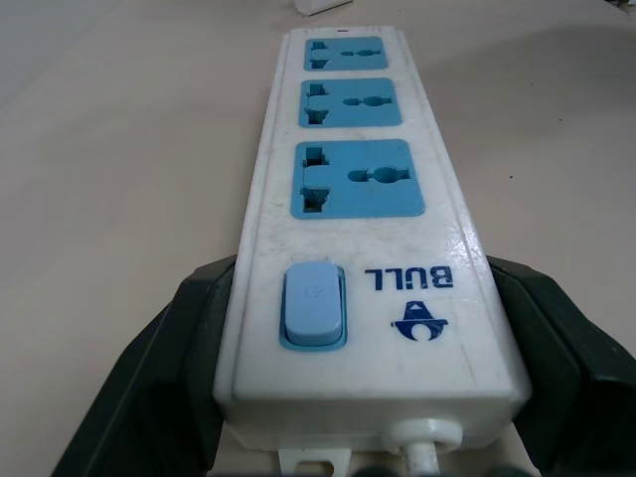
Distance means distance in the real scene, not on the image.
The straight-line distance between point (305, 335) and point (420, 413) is 24 mm.
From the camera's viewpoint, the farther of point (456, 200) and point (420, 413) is point (456, 200).
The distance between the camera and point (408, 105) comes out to 128 mm.
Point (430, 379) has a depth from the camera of 66 mm.
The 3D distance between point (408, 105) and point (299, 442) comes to 104 mm.
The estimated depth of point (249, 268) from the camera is 84 mm.
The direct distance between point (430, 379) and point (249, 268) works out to 42 mm.
